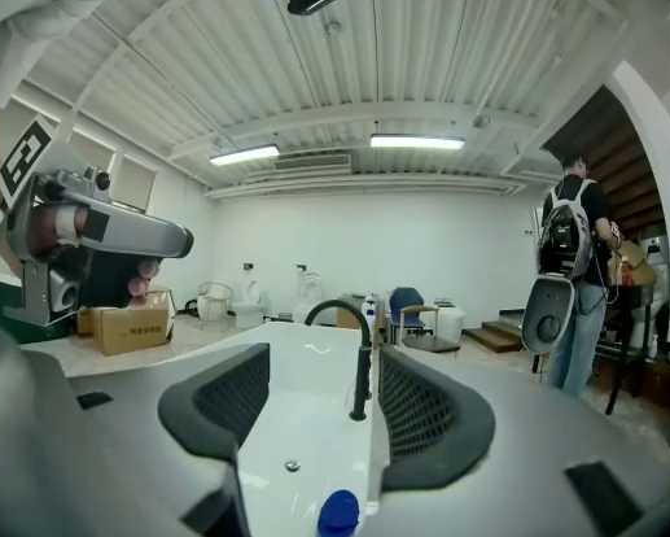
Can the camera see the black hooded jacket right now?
nope
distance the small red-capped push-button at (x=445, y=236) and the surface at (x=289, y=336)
no small red-capped push-button in this image
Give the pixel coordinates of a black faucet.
(x=363, y=358)
